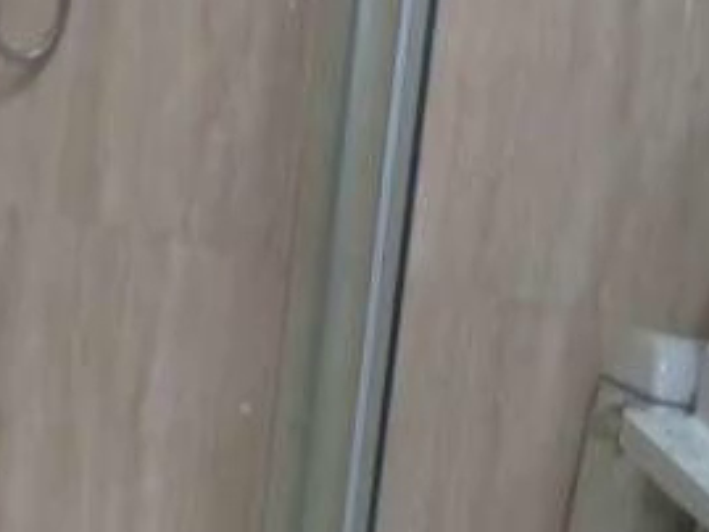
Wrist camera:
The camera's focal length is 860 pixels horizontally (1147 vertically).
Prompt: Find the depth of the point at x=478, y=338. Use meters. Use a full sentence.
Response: Relative to the camera, the point at x=478, y=338 sits at a depth of 1.259 meters.

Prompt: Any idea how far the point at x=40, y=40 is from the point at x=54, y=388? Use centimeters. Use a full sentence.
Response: The distance separating the point at x=40, y=40 and the point at x=54, y=388 is roughly 35.1 centimeters.

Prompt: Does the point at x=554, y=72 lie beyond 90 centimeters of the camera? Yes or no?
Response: Yes

